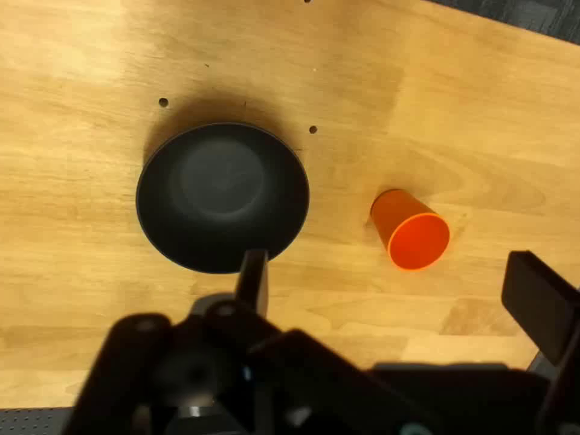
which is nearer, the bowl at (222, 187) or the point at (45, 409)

The bowl at (222, 187).

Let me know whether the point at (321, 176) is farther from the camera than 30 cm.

Yep.

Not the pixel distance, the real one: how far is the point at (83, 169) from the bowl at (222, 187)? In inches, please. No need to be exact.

Roughly 6 in.

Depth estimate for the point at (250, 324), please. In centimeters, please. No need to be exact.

Roughly 11 cm.

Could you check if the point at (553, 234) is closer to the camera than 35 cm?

Nope.

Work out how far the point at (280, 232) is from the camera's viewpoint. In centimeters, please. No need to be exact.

Roughly 51 cm.

